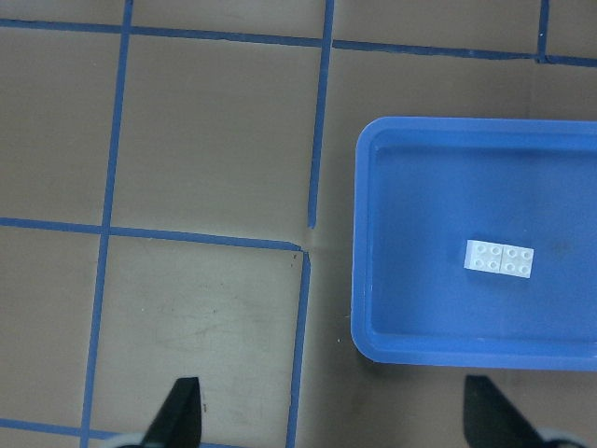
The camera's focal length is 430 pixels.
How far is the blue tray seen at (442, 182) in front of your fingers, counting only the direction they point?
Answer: 0.348 metres
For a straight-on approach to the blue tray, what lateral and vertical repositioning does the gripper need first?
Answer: right 0.147 metres and up 0.069 metres
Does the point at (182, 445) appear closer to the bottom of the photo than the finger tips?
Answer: yes
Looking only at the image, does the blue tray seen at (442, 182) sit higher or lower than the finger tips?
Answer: higher
